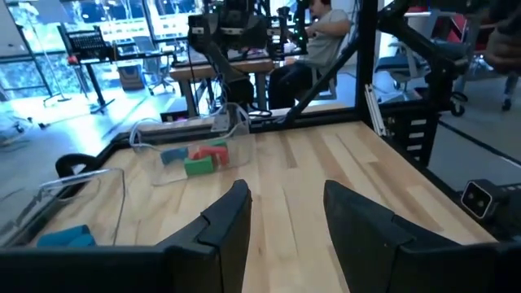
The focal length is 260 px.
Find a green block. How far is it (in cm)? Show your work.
Pixel: (198, 167)
Endpoints: (185, 167), (212, 165)
Size in the image = √((212 − 185)² + (167 − 165)²) = 27 px
True size ≈ 6.0 cm
Distance = focal length × true size ÷ size in the image = 260 × 6.0 ÷ 27 = 57.8 cm
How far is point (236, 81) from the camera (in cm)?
66.9
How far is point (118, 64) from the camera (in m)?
4.432
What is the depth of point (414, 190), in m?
0.468
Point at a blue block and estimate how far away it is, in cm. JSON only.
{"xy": [60, 238], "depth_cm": 40.6}
